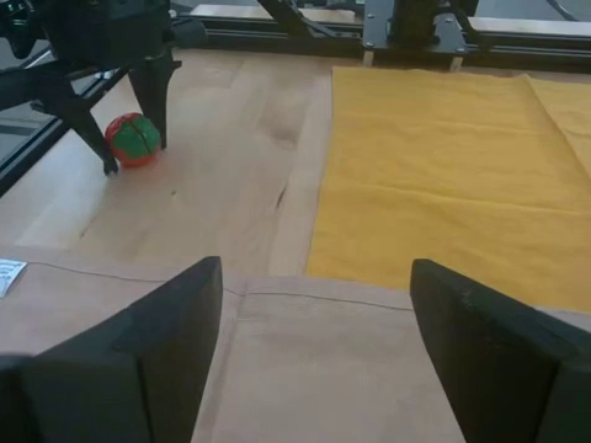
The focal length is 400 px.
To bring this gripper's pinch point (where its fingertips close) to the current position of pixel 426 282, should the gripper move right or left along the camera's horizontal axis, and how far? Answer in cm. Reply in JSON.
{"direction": "right", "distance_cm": 2.7}

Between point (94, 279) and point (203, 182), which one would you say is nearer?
point (94, 279)

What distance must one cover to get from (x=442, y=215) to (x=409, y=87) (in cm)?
20.8

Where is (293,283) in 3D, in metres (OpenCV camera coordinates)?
(-0.002, 0.040, 0.258)

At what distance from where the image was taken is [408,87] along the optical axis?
45.5 cm

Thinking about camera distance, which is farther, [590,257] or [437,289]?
[590,257]

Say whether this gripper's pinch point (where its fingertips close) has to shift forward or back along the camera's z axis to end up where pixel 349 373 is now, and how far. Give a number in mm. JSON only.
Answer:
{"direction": "forward", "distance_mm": 115}

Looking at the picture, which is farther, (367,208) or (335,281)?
(367,208)

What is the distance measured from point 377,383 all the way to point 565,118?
0.351 metres

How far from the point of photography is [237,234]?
29.1 centimetres

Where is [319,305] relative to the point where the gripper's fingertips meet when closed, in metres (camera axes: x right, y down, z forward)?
(0.009, 0.034, 0.138)

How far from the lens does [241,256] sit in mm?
276

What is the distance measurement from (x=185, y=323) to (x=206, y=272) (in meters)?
0.019

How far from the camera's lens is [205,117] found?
0.409m

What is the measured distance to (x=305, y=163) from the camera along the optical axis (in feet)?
1.165

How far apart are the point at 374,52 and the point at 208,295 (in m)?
0.470

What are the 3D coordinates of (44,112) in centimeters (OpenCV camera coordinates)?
(-18.1, -7.9, 27.8)

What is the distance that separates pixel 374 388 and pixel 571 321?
0.127m

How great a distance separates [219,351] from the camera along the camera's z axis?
0.229 m

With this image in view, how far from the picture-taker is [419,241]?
289 mm

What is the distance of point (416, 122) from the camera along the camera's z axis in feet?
1.321

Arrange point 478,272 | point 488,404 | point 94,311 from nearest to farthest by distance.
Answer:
point 488,404 < point 94,311 < point 478,272

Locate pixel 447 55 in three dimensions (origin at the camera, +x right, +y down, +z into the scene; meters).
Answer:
(0.180, -0.197, 0.481)

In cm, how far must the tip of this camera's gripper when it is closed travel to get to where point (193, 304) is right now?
3.7

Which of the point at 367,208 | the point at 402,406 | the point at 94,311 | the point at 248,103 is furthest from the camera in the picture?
the point at 248,103

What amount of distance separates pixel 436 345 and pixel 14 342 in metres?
0.243

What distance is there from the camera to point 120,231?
28.9 centimetres
